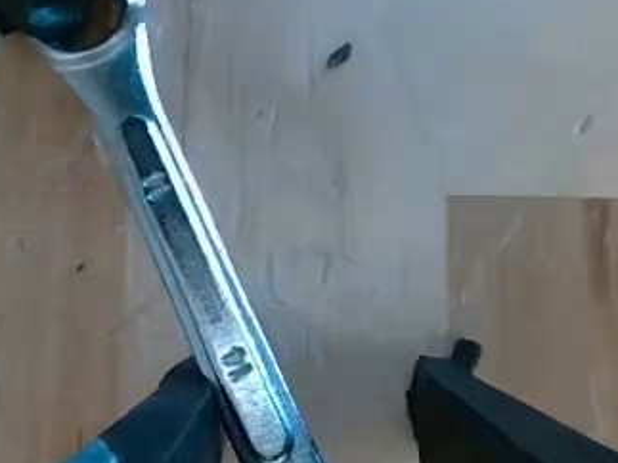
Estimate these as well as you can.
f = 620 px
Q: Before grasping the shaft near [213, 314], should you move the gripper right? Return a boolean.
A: false
